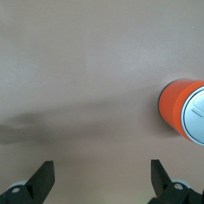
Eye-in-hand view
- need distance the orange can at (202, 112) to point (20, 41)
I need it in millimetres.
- Straight line: 649 millimetres.
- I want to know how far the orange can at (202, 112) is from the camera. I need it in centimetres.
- Depth: 40.5 centimetres.
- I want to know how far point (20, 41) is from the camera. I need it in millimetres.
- Around 621 millimetres.
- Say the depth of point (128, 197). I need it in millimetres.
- About 679 millimetres from the camera.
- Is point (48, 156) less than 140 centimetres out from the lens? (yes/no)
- Yes.
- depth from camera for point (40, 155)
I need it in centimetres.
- About 68.6 centimetres from the camera.
